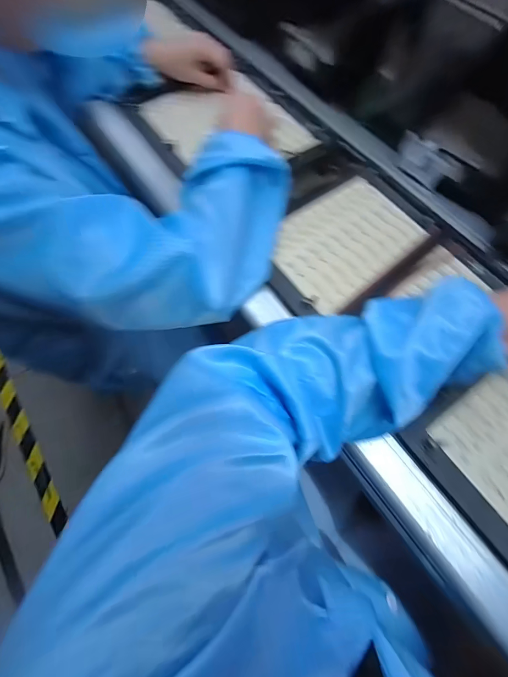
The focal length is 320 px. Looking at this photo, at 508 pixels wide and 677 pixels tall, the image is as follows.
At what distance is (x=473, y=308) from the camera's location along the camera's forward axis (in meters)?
0.273

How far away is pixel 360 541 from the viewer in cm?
47.3

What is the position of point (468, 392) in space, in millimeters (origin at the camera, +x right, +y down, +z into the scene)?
(251, 62, 367)

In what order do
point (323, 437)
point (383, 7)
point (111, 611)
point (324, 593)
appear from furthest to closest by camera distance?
point (383, 7), point (323, 437), point (324, 593), point (111, 611)

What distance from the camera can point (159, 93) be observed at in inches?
23.94

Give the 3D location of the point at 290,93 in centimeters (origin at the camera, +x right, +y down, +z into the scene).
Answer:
(6.8, -45.0, 57.7)

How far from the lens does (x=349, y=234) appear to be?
0.466 metres

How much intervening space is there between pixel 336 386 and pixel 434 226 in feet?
1.058

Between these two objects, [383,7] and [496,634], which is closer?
[496,634]

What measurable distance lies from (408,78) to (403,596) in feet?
2.427

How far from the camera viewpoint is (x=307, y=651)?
0.173 meters

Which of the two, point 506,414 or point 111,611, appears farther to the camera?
point 506,414

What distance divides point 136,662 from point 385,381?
243 millimetres

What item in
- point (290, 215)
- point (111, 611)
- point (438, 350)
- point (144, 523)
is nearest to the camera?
point (111, 611)

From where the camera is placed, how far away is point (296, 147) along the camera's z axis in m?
0.527

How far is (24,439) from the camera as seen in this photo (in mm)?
1124

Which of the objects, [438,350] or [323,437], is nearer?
[438,350]

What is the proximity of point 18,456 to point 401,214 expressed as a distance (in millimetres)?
1301

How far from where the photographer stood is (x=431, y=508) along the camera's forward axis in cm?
32.1

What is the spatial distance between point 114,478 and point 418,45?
2.398 feet

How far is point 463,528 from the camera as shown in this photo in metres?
0.314

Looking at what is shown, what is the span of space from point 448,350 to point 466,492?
16.7 centimetres

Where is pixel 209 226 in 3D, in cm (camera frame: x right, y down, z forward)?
(-4.9, -12.8, 36.9)
